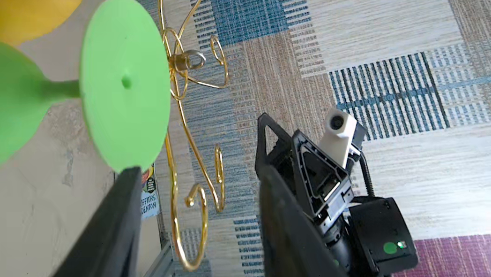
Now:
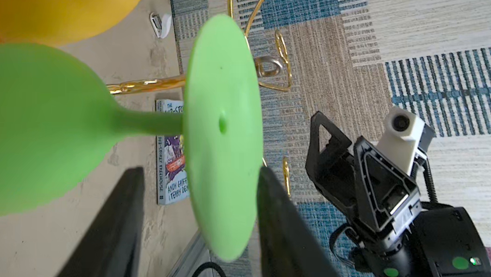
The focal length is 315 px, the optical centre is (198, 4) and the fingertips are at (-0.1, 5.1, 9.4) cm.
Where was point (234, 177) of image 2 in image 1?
[138, 122]
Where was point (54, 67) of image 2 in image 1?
out of view
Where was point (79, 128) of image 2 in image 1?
[8, 100]
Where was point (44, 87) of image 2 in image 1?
out of view
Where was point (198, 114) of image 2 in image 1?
[98, 71]
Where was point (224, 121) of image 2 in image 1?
[128, 79]
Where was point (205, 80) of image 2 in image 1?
[107, 45]
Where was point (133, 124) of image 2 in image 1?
[58, 90]
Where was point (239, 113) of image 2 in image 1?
[145, 74]
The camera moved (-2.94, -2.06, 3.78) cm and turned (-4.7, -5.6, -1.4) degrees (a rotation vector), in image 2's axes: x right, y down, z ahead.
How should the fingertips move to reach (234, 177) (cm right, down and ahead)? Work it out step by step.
In image 1: (138, 122)
Lens distortion: small
With the camera's turn undone = (138, 122) rotated by (4.7, 5.6, 1.4) degrees = (168, 91)
Shift in y = 91 - 177 = -86 px
Pixels from centre = 91 - 4 = 87 px
Depth = (focal length * move down - pixels from centre * move ahead) / shift = (315 * (-2.06) - 87 * 3.78) / (-86) = (-648.9 - 328.86) / (-86) = -977.76 / (-86) = 11.4 cm
Right of the camera ~ 1.3 cm
Down from the camera ~ 5.9 cm
From the fingertips = (right, down, depth) - fingertips = (1.3, 5.9, 11.4) - (-0.1, 5.1, 9.4) = (1.4, 0.8, 2.0) cm
Between the fingers? maybe
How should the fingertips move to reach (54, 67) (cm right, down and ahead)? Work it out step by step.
In image 1: out of view, so can't triangulate
Depth by eye ~ 14.7 cm
Right of the camera = (x - centre x) * depth / focal length = (54 - 198) * 14.7 / 315 = -6.7 cm
Down from the camera = (y - centre y) * depth / focal length = (67 - 4) * 14.7 / 315 = 2.9 cm
From the fingertips = (right, down, depth) - fingertips = (-6.7, 2.9, 14.7) - (-0.1, 5.1, 9.4) = (-6.6, -2.2, 5.3) cm
Between the fingers? no
